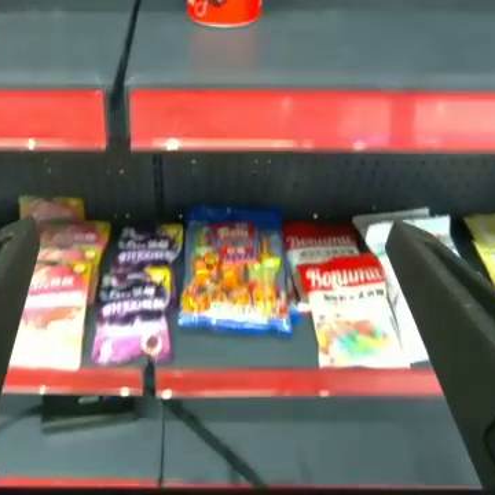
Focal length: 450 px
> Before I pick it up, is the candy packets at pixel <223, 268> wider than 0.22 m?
no
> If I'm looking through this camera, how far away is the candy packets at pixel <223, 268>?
27.0 in
